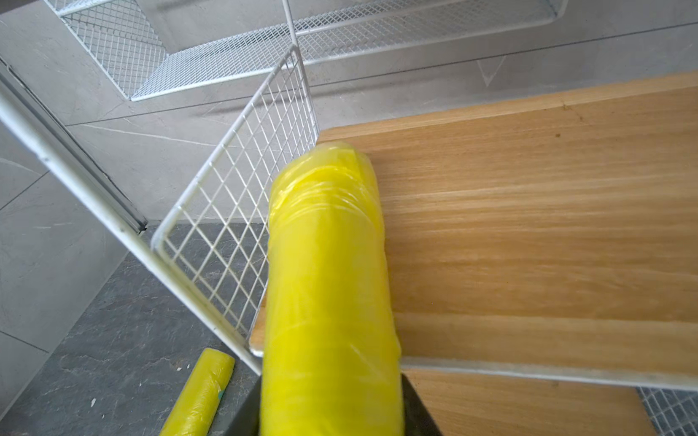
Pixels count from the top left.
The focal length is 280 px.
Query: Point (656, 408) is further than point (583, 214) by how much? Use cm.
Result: approx. 12.8 cm
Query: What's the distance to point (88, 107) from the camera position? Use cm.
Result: approx. 48.3 cm
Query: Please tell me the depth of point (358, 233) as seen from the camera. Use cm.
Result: approx. 10.4 cm
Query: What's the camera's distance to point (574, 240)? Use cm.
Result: approx. 13.8 cm
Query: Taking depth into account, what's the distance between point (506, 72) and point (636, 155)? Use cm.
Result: approx. 23.4 cm
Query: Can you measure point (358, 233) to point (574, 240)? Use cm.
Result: approx. 10.9 cm
